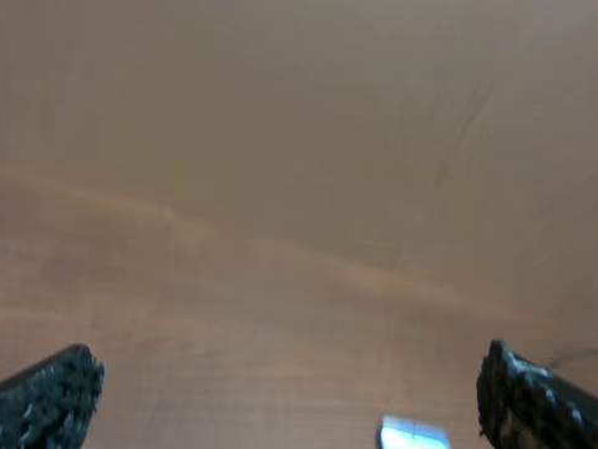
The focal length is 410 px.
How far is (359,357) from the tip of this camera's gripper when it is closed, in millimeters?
414

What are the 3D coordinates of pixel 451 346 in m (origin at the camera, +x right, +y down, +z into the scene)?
(0.212, 0.169, 0.564)

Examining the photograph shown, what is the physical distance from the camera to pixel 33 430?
7.4 centimetres

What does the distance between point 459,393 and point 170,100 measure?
53.2 cm

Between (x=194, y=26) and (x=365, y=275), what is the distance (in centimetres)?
42.6

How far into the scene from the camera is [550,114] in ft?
1.910

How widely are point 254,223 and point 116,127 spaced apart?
0.246 metres

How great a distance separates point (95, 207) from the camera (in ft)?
1.805

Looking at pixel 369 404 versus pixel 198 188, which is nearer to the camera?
pixel 369 404

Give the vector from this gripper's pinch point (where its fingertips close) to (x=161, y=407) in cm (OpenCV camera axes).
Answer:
(-11.8, 12.5, 25.4)

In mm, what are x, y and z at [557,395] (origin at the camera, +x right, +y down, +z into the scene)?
(47, 31, 73)

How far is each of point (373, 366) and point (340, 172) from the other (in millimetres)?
282

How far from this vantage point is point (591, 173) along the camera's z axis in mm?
628

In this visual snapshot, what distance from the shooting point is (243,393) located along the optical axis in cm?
38.9

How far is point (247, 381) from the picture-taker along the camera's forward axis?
40.3 cm

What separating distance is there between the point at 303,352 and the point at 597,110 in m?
0.536

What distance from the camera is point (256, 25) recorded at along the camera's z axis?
51.2 centimetres

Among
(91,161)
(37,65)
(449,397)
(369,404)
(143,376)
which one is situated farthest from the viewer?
(91,161)

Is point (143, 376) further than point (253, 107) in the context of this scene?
No

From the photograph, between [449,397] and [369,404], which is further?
[449,397]

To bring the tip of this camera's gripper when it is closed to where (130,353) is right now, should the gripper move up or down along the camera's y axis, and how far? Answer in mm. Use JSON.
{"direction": "down", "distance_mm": 89}

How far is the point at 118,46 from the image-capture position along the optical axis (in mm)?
516

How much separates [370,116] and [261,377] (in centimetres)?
37.7

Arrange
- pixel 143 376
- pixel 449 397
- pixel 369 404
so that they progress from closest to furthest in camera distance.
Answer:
pixel 143 376 < pixel 369 404 < pixel 449 397

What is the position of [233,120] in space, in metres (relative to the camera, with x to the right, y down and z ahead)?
(-0.093, -0.147, 0.570)

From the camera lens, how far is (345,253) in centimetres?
67.6

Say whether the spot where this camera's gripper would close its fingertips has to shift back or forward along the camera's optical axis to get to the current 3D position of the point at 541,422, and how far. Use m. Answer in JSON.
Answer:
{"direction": "back", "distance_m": 0.019}
